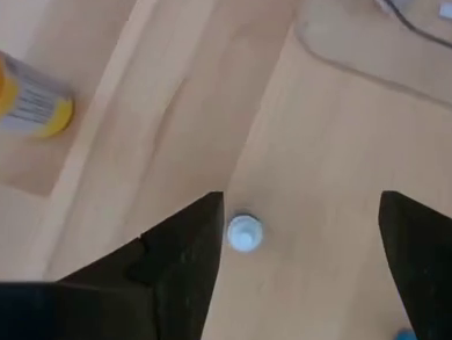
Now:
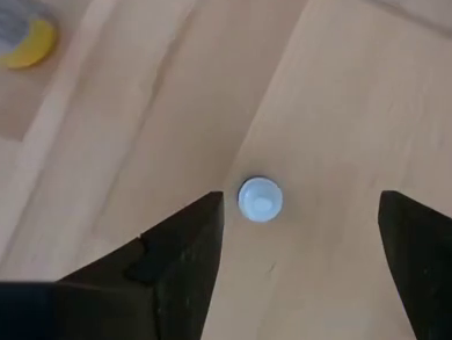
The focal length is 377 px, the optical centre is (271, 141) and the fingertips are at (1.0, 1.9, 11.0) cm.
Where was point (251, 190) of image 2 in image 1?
[237, 226]
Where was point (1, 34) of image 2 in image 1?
[36, 118]
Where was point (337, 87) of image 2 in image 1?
[306, 133]
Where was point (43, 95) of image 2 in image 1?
[65, 158]
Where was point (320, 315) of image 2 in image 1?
[302, 327]
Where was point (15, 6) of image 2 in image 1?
[45, 95]
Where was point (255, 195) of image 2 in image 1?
[241, 230]
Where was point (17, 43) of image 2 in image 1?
[47, 122]
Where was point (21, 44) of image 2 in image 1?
[49, 122]
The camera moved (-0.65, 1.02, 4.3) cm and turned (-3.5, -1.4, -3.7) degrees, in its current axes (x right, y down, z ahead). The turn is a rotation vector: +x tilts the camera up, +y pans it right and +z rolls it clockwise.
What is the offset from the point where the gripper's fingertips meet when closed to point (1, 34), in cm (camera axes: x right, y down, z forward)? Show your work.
Same point in image 1: (36, 118)
Lens distortion: small
With the camera's turn undone = (36, 118) rotated by (3.5, 1.4, 3.7) degrees = (50, 81)
Shift in x = 50 - 1 = 49 px
Pixels from centre = 50 - 271 = -221 px
Depth = (focal length * move right - pixels from centre * move ahead) / shift = (377 * (-0.65) - (-221) * 4.3) / 49 = (-245.05 - (-950.3)) / 49 = 705.25 / 49 = 14.4 cm
Right of the camera ~ -10.5 cm
Down from the camera ~ -4.1 cm
From the fingertips = (right, down, depth) - fingertips = (-10.5, -4.1, 14.4) - (1.0, 1.9, 11.0) = (-11.5, -6.0, 3.4) cm
Between the fingers? no
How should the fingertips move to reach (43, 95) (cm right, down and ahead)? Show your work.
Same point in image 1: (65, 158)
Lens distortion: small
With the camera's turn undone = (65, 158) rotated by (3.5, 1.4, 3.7) degrees = (77, 122)
Shift in x = 77 - 43 = 34 px
Pixels from centre = 77 - 271 = -194 px
Depth = (focal length * move right - pixels from centre * move ahead) / shift = (377 * (-0.65) - (-194) * 4.3) / 34 = (-245.05 - (-834.2)) / 34 = 589.15 / 34 = 17.3 cm
Right of the camera = (x - centre x) * depth / focal length = (43 - 271) * 17.3 / 377 = -10.5 cm
Down from the camera = (y - centre y) * depth / focal length = (95 - 141) * 17.3 / 377 = -2.1 cm
From the fingertips = (right, down, depth) - fingertips = (-10.5, -2.1, 17.3) - (1.0, 1.9, 11.0) = (-11.5, -4.0, 6.3) cm
Between the fingers? no
